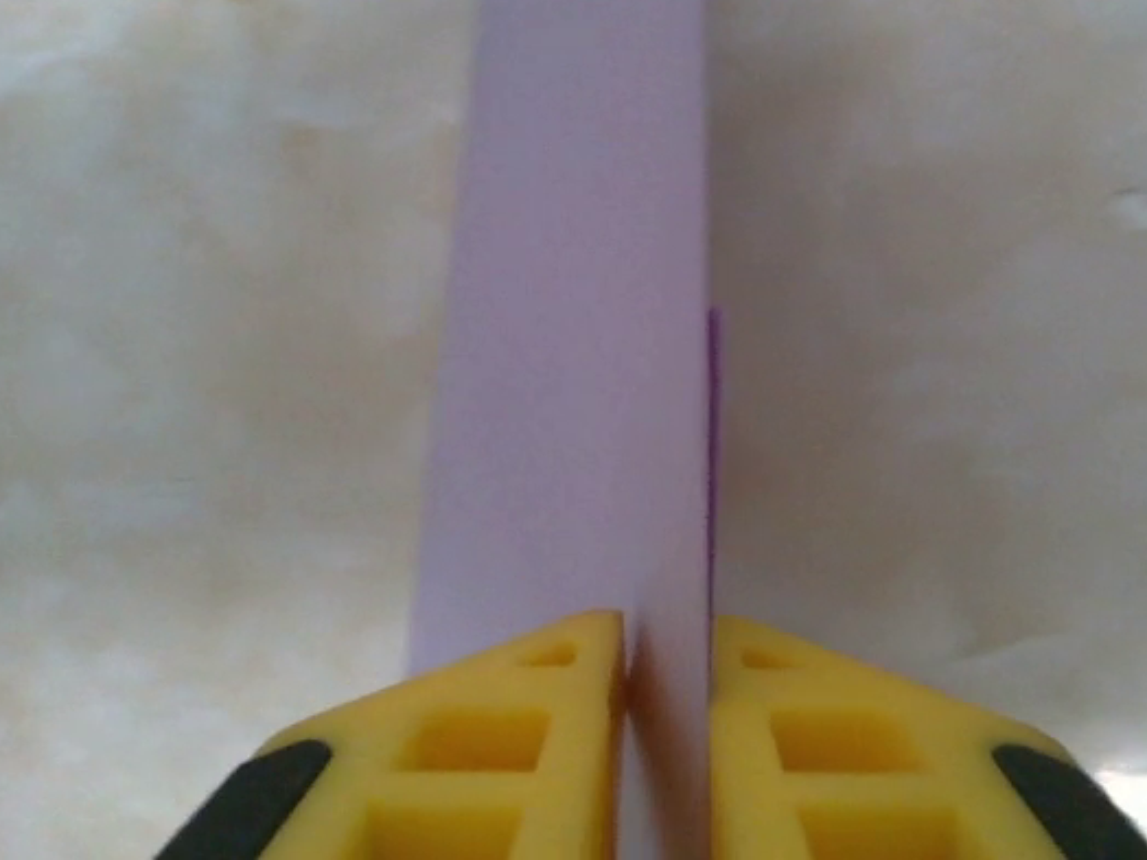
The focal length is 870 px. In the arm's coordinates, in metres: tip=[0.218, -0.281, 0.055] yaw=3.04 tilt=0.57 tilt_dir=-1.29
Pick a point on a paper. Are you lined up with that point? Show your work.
Paper: pixel (570, 456)
Going straight down, the gripper lands at: (658, 656)
Error right in the picture ~ -0.027 m
Error up in the picture ~ 0.018 m
Picture right, in the arm's axes = (cos(yaw), sin(yaw)) = (cos(3.04), sin(3.04)) = (-0.995, 0.101)
Picture up, in the arm's axes = (-sin(yaw), cos(yaw)) = (-0.101, -0.995)
Move = error right * picture right + error up * picture up = -0.027 * (-0.995, 0.101) + 0.018 * (-0.101, -0.995) = (0.025, -0.021) m
Goal = tip + move = (0.218, -0.281) + (0.025, -0.021) = (0.243, -0.302) m
Length of the move = sqrt(0.025**2 + (-0.021)**2) = 0.033 m
Lined up (within 0.02 m)? 0.033 >= 0.02, so no
